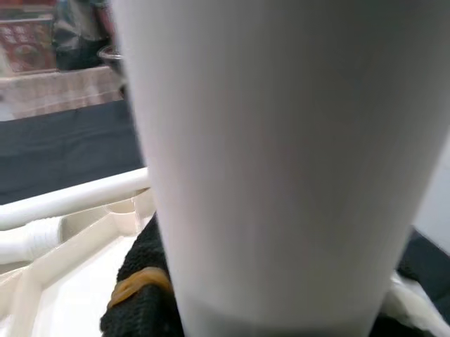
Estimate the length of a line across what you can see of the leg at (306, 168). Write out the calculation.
Physical size: about 5.6 cm
Edges: (148, 168), (434, 168)
Apparent size = 434 - 148 = 286 px
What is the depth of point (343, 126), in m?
0.044
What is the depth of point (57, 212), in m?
0.341
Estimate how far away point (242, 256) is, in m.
0.056
